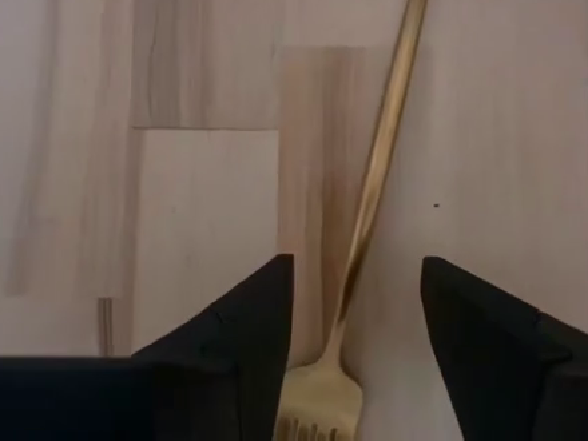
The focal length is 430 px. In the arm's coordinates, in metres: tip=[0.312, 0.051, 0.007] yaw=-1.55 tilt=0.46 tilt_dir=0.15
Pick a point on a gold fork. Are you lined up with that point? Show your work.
Gold fork: at (366, 227)
Going straight down, the gripper lands at: (364, 275)
Error right in the picture ≈ 0.001 m
Error up in the picture ≈ 0.015 m
Picture right, in the arm's axes = (cos(yaw), sin(yaw)) = (cos(-1.55), sin(-1.55)) = (0.021, -1.000)
Picture up, in the arm's axes = (-sin(yaw), cos(yaw)) = (1.000, 0.021)
Move = error right * picture right + error up * picture up = 0.001 * (0.021, -1.000) + 0.015 * (1.000, 0.021) = (0.015, -0.001) m
Goal = tip + move = (0.312, 0.051) + (0.015, -0.001) = (0.327, 0.050) m
Length of the move = sqrt(0.015^2 + (-0.001)^2) = 0.015 m
Lined up (within 0.02 m)? 0.015 < 0.02, so yes
